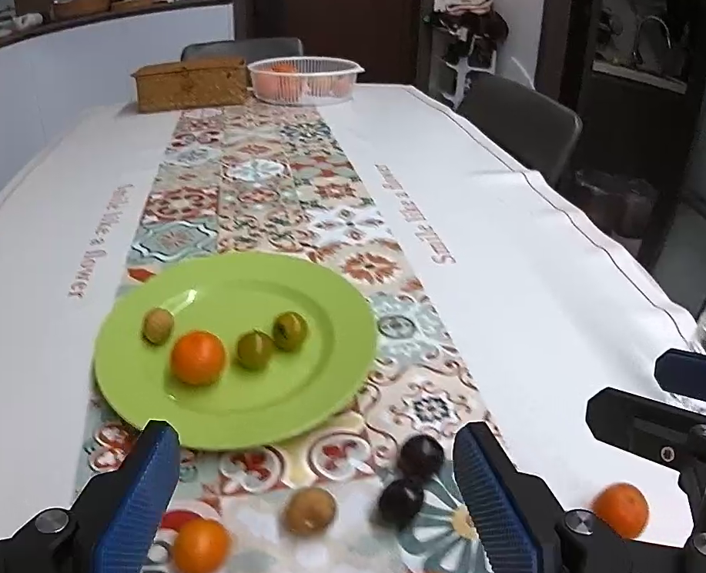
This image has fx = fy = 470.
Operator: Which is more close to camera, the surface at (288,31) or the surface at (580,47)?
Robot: the surface at (580,47)
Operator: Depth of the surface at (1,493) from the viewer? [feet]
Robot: ~0.8ft
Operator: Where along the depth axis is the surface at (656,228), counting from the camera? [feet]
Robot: ~4.5ft
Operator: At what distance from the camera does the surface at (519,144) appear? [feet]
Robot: ~2.6ft
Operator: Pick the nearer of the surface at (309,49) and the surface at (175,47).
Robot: the surface at (175,47)
